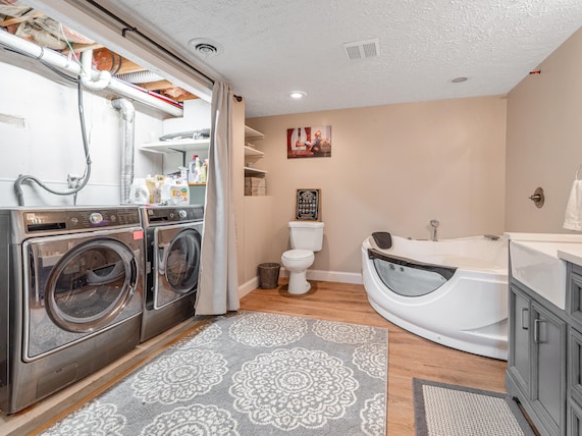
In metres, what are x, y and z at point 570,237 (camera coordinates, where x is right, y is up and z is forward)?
(1.46, -0.10, 1.33)

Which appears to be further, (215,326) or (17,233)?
(215,326)

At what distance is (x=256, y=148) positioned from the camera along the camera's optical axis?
146 inches

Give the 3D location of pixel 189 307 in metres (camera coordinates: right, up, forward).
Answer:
(-0.87, -0.77, 2.37)

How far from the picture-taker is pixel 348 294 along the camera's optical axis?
9.66 feet

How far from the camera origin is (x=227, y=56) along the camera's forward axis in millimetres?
2116

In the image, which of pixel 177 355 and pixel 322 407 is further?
pixel 177 355

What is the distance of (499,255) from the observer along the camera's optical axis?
2.54 meters

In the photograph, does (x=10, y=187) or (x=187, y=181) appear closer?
(x=10, y=187)

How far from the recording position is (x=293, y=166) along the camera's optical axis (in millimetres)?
3554

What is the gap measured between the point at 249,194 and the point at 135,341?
1876mm

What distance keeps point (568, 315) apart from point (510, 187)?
2.28 meters

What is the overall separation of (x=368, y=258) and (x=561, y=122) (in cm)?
176

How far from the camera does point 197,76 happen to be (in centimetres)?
226

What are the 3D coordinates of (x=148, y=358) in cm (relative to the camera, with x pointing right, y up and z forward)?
(-93, -92, 183)

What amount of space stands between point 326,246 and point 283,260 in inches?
30.3

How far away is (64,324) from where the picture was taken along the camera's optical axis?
1455mm

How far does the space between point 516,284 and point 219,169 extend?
2136 mm

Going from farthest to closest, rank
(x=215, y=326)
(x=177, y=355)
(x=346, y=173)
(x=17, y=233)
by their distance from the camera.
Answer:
(x=346, y=173)
(x=215, y=326)
(x=177, y=355)
(x=17, y=233)

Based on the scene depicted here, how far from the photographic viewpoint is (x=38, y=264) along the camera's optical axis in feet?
4.39

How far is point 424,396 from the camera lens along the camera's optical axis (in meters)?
1.40

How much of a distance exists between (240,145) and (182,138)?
0.57 metres

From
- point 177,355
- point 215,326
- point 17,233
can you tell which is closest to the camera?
point 17,233
